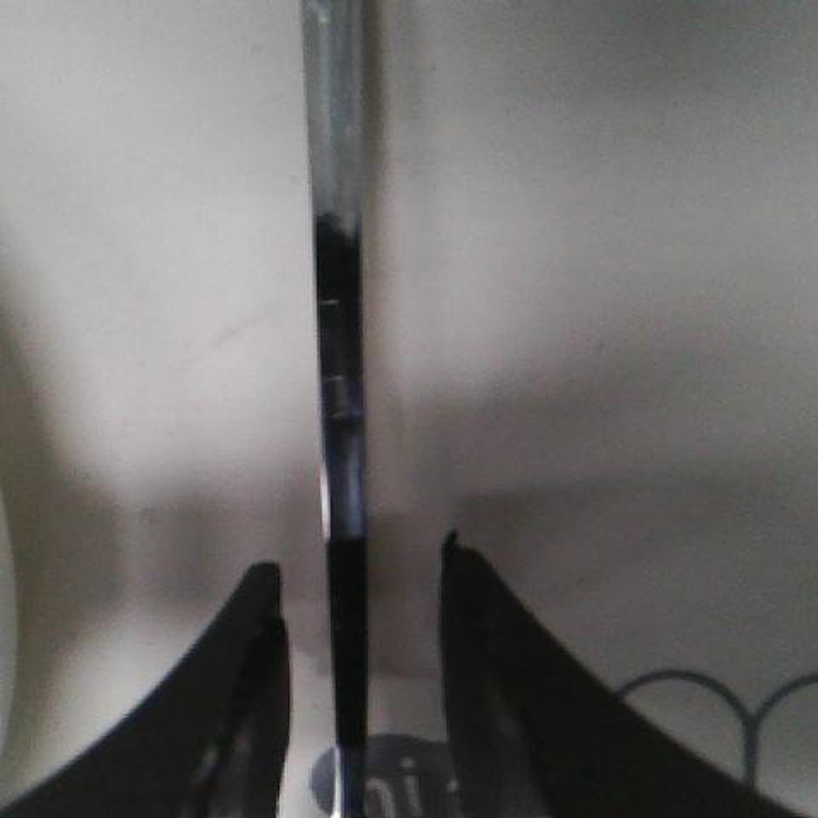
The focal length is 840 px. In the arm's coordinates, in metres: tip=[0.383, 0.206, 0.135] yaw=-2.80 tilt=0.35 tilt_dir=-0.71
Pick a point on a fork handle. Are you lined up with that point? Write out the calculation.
Fork handle: at (341, 411)
Spot straight below the gripper: (386, 588)
Offset right in the picture ≈ -0.006 m
Offset up in the picture ≈ 0.028 m
Picture right, in the arm's axes = (cos(yaw), sin(yaw)) = (cos(-2.80), sin(-2.80)) = (-0.942, -0.335)
Picture up, in the arm's axes = (-sin(yaw), cos(yaw)) = (0.335, -0.942)
Move = offset right × picture right + offset up × picture up = -0.006 × (-0.942, -0.335) + 0.028 × (0.335, -0.942) = (0.015, -0.024) m
Target = tip + move = (0.383, 0.206) + (0.015, -0.024) = (0.398, 0.182) m
Length of the move = √(0.015² + (-0.024)²) = 0.028 m
Lined up (within 0.02 m)? 0.028 ≥ 0.02, so no
